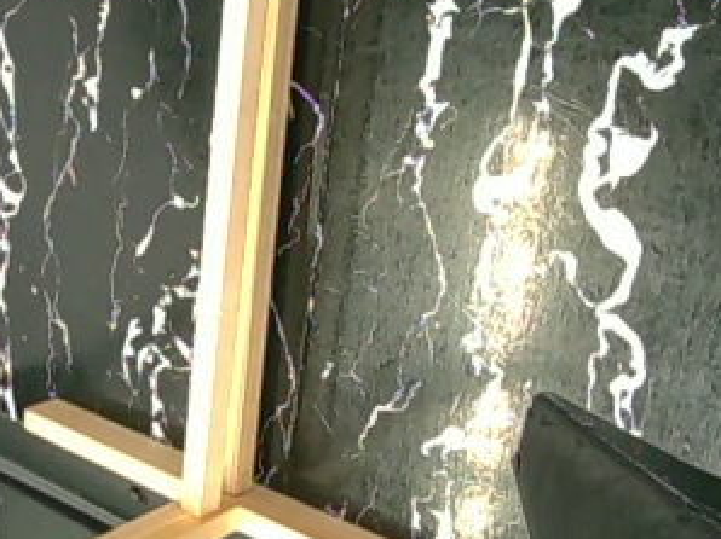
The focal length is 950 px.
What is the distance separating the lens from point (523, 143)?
0.355 meters

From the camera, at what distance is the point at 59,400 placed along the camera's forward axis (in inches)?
19.75

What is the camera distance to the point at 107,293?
47.6 cm

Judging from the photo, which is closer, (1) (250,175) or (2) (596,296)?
(2) (596,296)

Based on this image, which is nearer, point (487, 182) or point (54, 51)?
point (487, 182)

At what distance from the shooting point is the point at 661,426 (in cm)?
34.2

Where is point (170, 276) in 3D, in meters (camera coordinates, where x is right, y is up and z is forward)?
(-0.092, -0.004, 0.453)

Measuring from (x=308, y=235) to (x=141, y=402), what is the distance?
0.137 m

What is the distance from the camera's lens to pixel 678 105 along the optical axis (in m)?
0.327

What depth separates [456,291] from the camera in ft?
1.234

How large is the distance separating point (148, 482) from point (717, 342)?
0.854ft

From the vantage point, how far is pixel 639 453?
0.117 meters

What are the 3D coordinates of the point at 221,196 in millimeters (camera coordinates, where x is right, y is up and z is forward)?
(-56, 29, 376)

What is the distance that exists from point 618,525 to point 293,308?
313mm

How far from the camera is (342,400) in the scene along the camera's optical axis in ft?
1.347

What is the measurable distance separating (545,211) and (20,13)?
11.87 inches

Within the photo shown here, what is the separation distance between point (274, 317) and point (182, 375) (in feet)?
0.217

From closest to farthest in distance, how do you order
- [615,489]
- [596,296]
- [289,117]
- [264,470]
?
[615,489]
[596,296]
[289,117]
[264,470]

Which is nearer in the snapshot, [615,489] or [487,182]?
[615,489]

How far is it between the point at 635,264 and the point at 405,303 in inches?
3.61

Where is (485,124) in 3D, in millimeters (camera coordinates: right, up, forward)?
(46, 54, 362)

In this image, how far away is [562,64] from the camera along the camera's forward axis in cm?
34.4

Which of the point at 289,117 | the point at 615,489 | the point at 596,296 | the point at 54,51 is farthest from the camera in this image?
the point at 54,51
